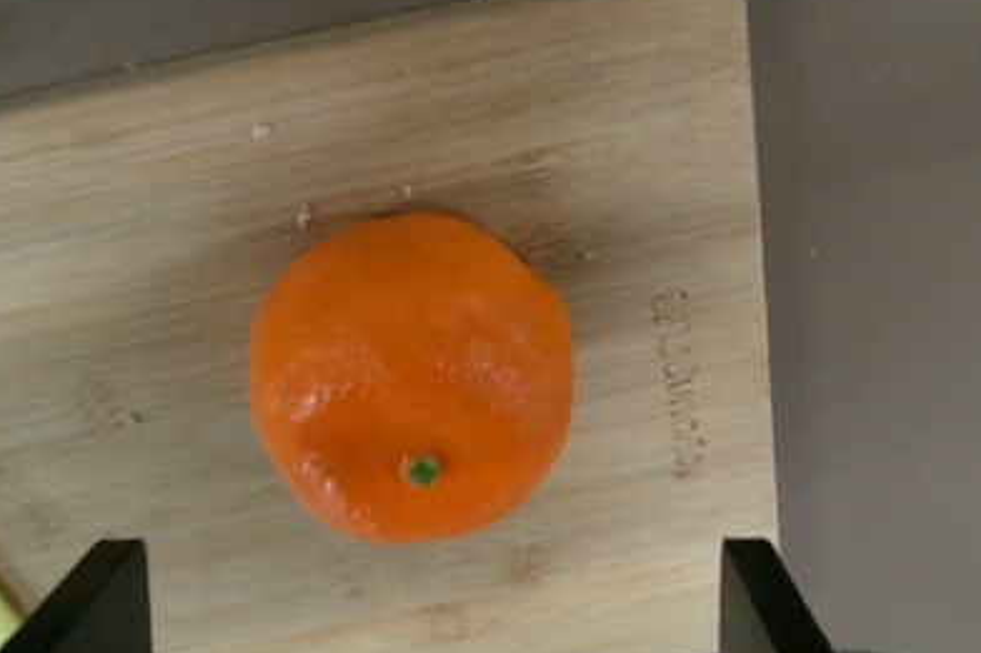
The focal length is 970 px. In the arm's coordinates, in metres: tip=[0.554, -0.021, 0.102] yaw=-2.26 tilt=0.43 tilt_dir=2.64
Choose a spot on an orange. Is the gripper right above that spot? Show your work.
Orange: pixel (409, 346)
Where the gripper would land: (430, 412)
Gap right in the image ≈ -0.004 m
Gap up in the image ≈ 0.014 m
Image right, in the arm's axes = (cos(yaw), sin(yaw)) = (cos(-2.26), sin(-2.26)) = (-0.636, -0.772)
Image up, in the arm's axes = (-sin(yaw), cos(yaw)) = (0.772, -0.636)
Move = gap right × image right + gap up × image up = -0.004 × (-0.636, -0.772) + 0.014 × (0.772, -0.636) = (0.013, -0.006) m
Goal = tip + move = (0.554, -0.021) + (0.013, -0.006) = (0.567, -0.027) m
Distance to move = √(0.013² + (-0.006)²) = 0.014 m
Lined up (within 0.02 m)? 0.014 < 0.02, so yes
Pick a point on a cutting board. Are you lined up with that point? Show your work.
Cutting board: pixel (43, 271)
Where the gripper would land: (430, 412)
Gap right in the image ≈ -0.092 m
Gap up in the image ≈ 0.006 m
Image right, in the arm's axes = (cos(yaw), sin(yaw)) = (cos(-2.26), sin(-2.26)) = (-0.636, -0.772)
Image up, in the arm's axes = (-sin(yaw), cos(yaw)) = (0.772, -0.636)
Move = gap right × image right + gap up × image up = -0.092 × (-0.636, -0.772) + 0.006 × (0.772, -0.636) = (0.063, 0.067) m
Goal = tip + move = (0.554, -0.021) + (0.063, 0.067) = (0.617, 0.046) m
Distance to move = √(0.063² + 0.067²) = 0.092 m
Lined up (within 0.02 m)? 0.092 ≥ 0.02, so no
